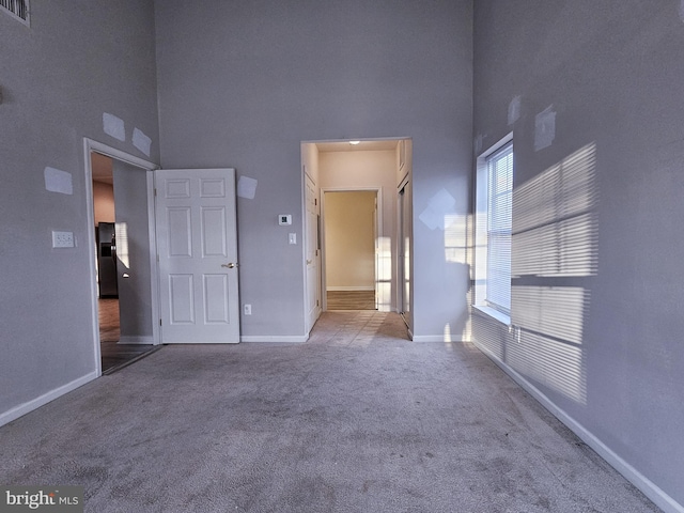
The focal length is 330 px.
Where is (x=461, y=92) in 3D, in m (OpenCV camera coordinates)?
(1.29, -1.78, 3.57)

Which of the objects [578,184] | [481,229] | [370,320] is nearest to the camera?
[578,184]

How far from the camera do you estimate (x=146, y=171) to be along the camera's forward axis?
3678 mm

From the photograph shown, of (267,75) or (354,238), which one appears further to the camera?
(354,238)

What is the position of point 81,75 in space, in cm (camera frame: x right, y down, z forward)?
(-217, -151, 274)

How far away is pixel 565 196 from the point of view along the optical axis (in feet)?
6.64

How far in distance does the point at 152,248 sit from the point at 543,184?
385cm

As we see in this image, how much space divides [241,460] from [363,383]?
1.17m

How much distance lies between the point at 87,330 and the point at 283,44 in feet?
11.3

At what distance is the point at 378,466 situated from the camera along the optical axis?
1.66 m

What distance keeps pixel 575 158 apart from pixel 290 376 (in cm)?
259

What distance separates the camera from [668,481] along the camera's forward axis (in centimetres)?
137

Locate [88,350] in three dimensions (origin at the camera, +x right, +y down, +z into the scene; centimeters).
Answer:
(-214, 79, 276)

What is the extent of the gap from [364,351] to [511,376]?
1.39 meters

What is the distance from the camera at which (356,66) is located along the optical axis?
11.9 ft

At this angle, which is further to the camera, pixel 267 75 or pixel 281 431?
pixel 267 75

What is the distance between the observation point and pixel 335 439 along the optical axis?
189cm

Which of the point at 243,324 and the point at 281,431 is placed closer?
the point at 281,431

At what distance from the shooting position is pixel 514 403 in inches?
90.1

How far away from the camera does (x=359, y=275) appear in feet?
27.4

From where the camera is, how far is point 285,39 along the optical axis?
3652 millimetres

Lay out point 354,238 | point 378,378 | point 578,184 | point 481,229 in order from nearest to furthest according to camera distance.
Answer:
point 578,184 < point 378,378 < point 481,229 < point 354,238

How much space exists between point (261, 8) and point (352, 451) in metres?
4.36
